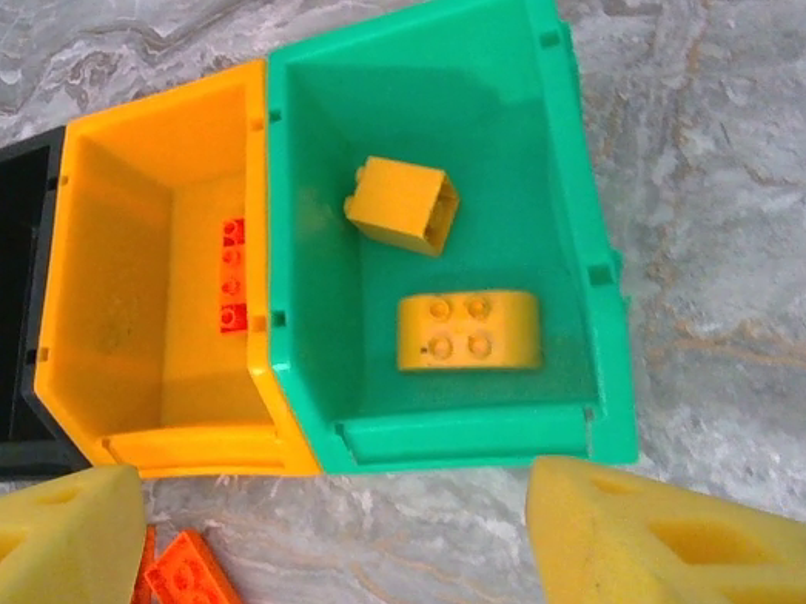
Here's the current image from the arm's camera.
To centre the red lego at (231, 276) in view, should the wrist camera pan left or right?

Left.

If you pull the yellow-orange bin at (127, 308) toward the centre of the photo, on which side of it are you, right or left?

Right.

